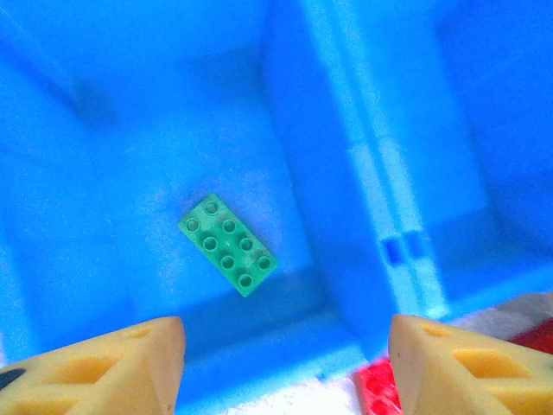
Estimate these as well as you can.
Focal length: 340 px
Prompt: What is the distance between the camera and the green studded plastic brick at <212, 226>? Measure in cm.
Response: Around 21.8 cm.

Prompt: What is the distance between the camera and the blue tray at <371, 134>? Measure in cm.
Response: Around 14.3 cm.

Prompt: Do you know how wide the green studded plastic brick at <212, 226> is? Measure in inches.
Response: Somewhere near 1.2 in.

